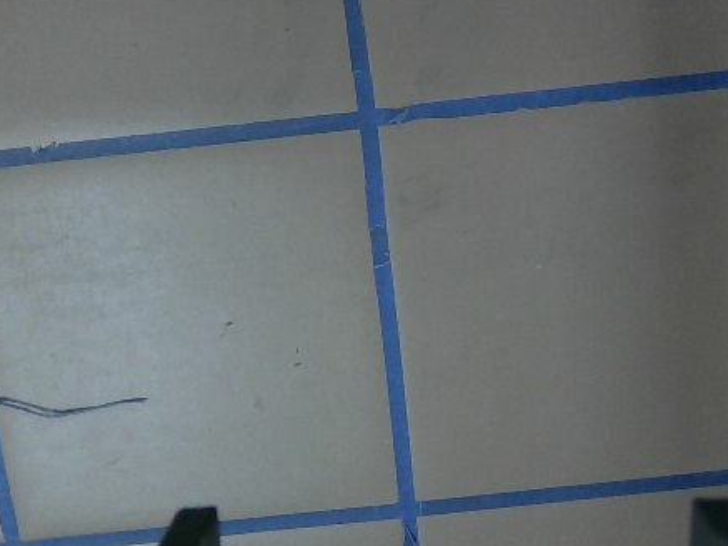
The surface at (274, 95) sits forty-three centimetres from the camera.
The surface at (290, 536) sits forty-nine centimetres from the camera.
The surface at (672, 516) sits forty-eight centimetres from the camera.
